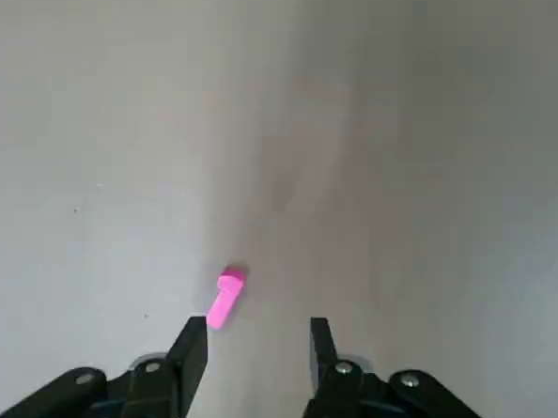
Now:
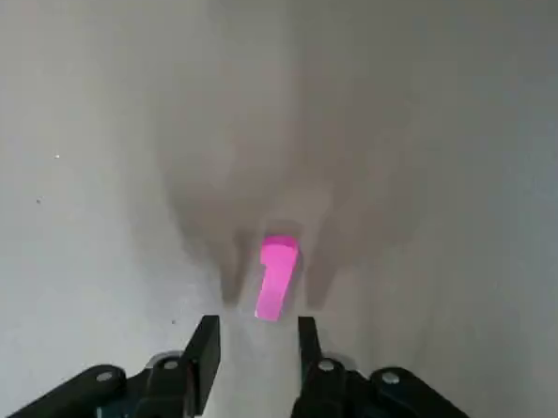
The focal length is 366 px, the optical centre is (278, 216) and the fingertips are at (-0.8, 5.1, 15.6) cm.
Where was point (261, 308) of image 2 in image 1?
[210, 321]
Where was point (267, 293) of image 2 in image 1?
[216, 308]
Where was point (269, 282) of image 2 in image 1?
[219, 301]
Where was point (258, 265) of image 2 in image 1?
[215, 289]
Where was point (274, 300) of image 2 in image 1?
[219, 316]
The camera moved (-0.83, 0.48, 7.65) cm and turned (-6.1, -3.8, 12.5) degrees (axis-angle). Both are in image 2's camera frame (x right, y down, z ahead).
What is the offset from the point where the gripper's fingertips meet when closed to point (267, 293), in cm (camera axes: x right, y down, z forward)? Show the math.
Match in image 1: (216, 308)
Lens distortion: small
With the camera's turn undone = (216, 308) rotated by (6.1, 3.8, -12.5) degrees = (258, 275)
Shift in y = 275 − 293 = -18 px
Pixels from centre = 275 − 216 = 59 px
Depth = (focal length × move down − pixels from centre × move ahead) / shift = (366 × 0.48 − 59 × 7.65) / (-18) = (175.68 − 451.35) / (-18) = -275.67 / (-18) = 15.3 cm
Right of the camera = (x − centre x) × depth / focal length = (267 − 278) × 15.3 / 366 = -0.5 cm
Down from the camera = (y − centre y) × depth / focal length = (293 − 216) × 15.3 / 366 = 3.2 cm
Offset = (right, down, depth) − fingertips = (-0.5, 3.2, 15.3) − (-0.8, 5.1, 15.6) = (0.3, -1.9, -0.3) cm
Is that point where the fingertips would close? no
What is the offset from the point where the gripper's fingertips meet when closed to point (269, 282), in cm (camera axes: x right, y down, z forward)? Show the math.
Match in image 1: (219, 301)
Lens distortion: small, but there's too little parallax to triangulate reliably
Estimated depth ≈ 16.0 cm
Right of the camera = (x − centre x) × depth / focal length = (269 − 278) × 16.0 / 366 = -0.4 cm
Down from the camera = (y − centre y) × depth / focal length = (282 − 216) × 16.0 / 366 = 2.9 cm
Offset = (right, down, depth) − fingertips = (-0.4, 2.9, 16.0) − (-0.8, 5.1, 15.6) = (0.4, -2.2, 0.4) cm
Is that point where the fingertips would close? no
